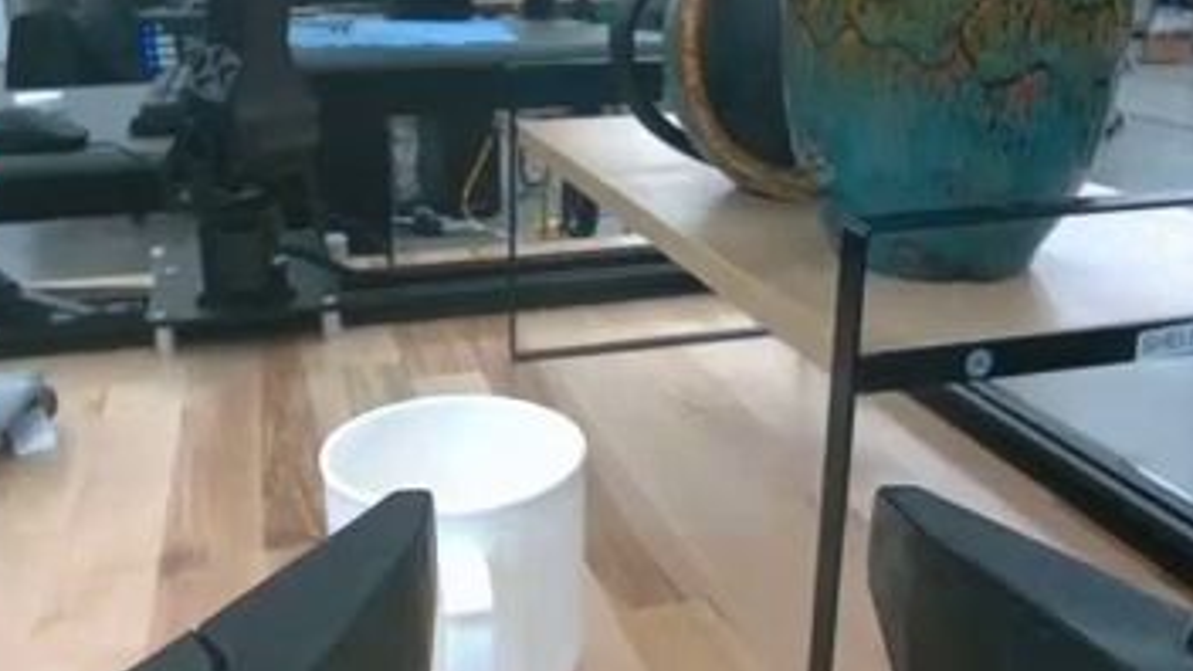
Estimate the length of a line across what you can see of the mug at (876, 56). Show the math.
True size ≈ 12.6 cm
Edges: (665, 73), (1128, 36)
Size in the image = √((1128 - 665)² + (73 - 36)²) = 464 px
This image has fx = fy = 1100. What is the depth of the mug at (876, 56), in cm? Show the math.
Depth = focal length × true size / size in the image = 1100 × 12.6 / 464 = 29.9 cm
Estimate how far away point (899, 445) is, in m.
0.570
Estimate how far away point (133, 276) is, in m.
0.843
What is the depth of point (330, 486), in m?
0.345
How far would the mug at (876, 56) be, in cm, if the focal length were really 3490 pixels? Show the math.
Depth = focal length × true size / size in the image = 3490 × 12.6 / 464 = 94.8 cm
